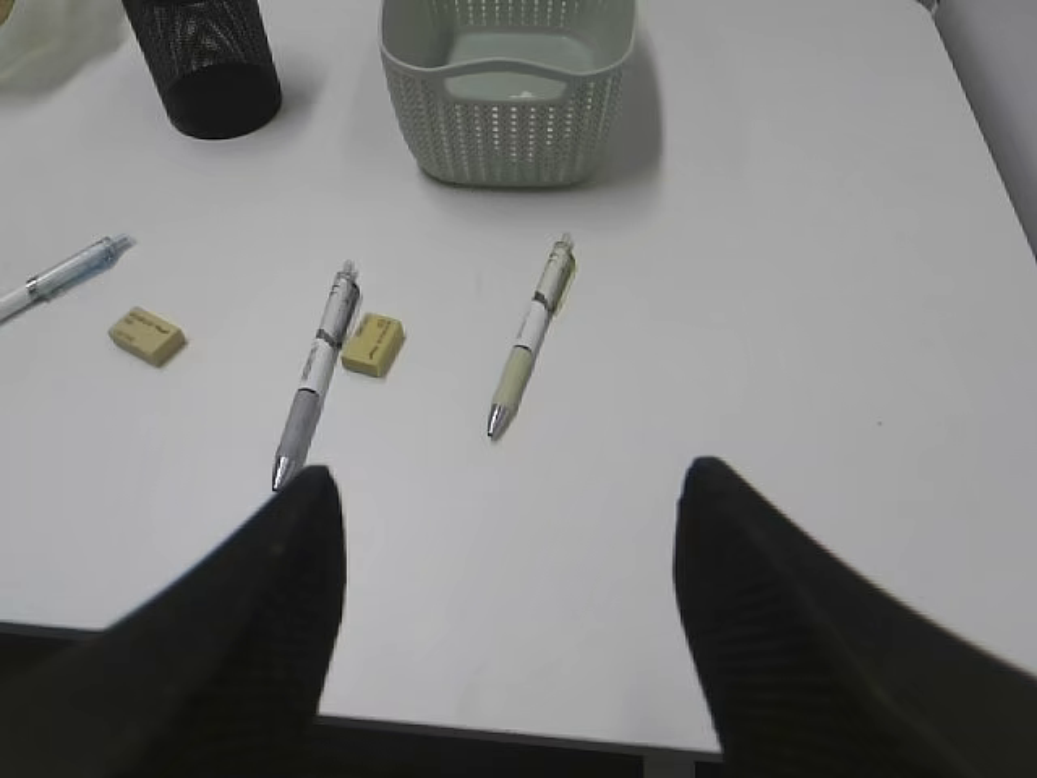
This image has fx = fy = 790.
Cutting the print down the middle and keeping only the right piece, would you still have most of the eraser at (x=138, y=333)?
No.

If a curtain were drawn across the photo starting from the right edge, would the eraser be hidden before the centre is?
No.

